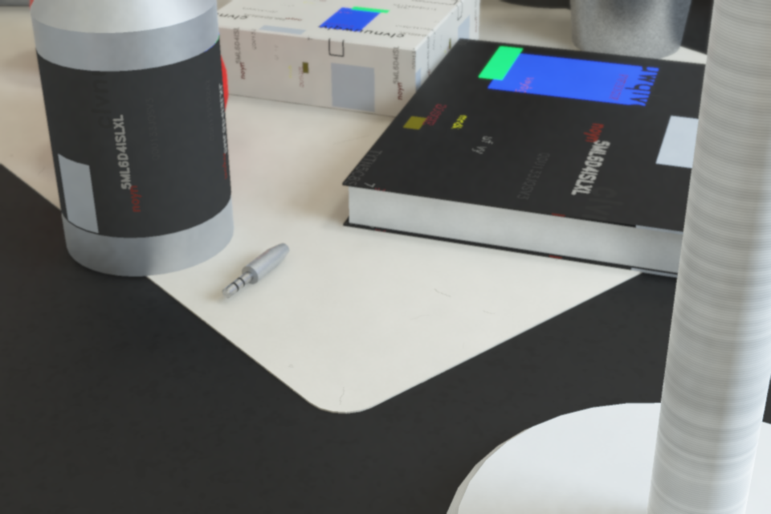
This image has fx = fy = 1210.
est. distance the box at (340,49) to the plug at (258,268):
152 millimeters
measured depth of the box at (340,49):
526 millimeters
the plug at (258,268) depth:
409 millimeters
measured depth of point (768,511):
292 millimeters
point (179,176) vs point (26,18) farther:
point (26,18)
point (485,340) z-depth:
381 millimeters
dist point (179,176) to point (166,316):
47 millimeters
